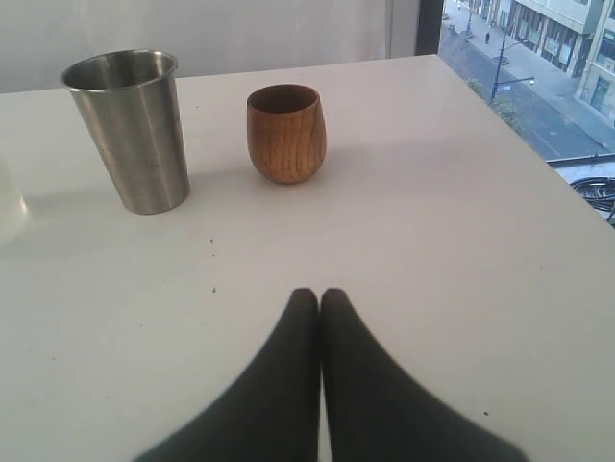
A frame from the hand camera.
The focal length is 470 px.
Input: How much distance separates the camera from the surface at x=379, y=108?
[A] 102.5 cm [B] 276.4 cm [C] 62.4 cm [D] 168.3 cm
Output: [C] 62.4 cm
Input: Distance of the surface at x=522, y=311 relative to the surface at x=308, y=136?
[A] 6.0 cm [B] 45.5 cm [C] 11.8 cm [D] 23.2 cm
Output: [D] 23.2 cm
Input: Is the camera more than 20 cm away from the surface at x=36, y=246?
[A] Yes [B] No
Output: [A] Yes
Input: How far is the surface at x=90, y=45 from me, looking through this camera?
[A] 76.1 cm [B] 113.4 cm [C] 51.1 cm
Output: [A] 76.1 cm
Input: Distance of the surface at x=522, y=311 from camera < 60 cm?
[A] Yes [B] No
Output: [A] Yes
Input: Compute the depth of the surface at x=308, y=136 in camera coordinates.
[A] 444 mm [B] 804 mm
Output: [A] 444 mm
